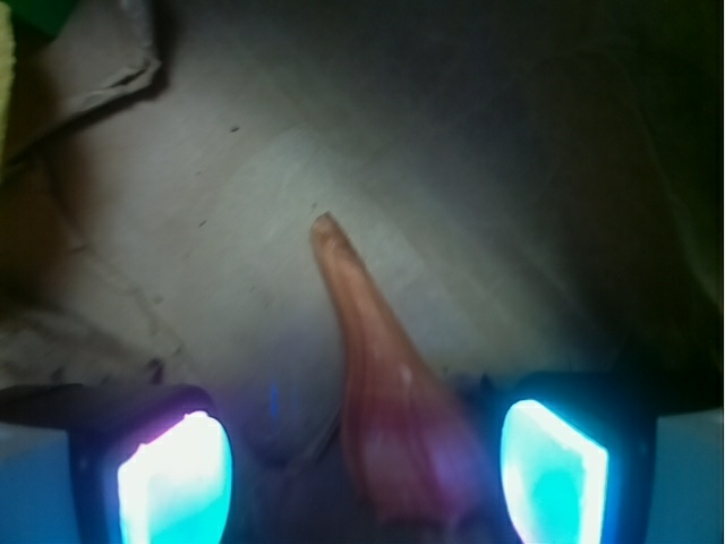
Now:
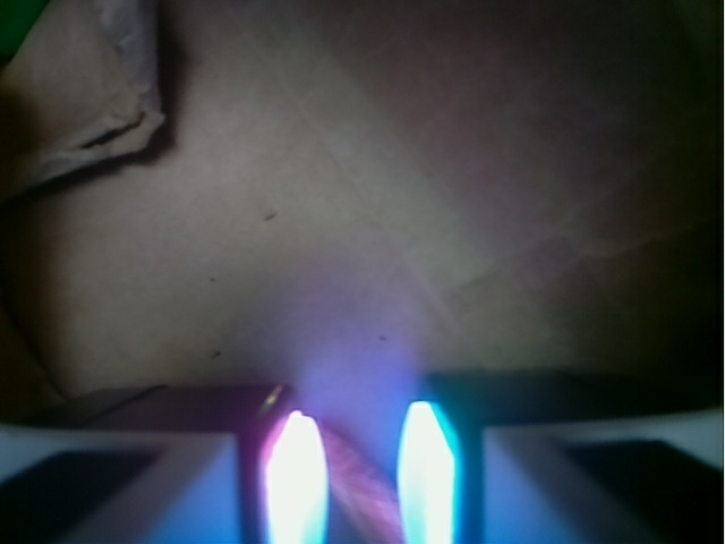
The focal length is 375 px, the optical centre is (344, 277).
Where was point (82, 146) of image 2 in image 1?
[108, 87]
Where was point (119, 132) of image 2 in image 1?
[132, 77]
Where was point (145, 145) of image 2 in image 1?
[150, 83]
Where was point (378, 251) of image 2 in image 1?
[309, 147]
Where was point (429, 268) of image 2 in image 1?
[344, 156]
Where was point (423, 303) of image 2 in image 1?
[342, 181]
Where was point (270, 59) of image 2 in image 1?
[229, 26]
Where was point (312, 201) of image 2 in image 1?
[261, 116]
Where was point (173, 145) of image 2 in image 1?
[168, 86]
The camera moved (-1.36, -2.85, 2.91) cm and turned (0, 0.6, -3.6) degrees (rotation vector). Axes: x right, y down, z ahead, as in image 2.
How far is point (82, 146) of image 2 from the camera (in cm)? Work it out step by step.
Match in image 1: (108, 87)
Lens distortion: too large to triangulate
Depth by eye ≈ 5.7 cm
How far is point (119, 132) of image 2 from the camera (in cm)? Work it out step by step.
Match in image 1: (132, 77)
Lens distortion: too large to triangulate
Depth by eye ≈ 5.7 cm
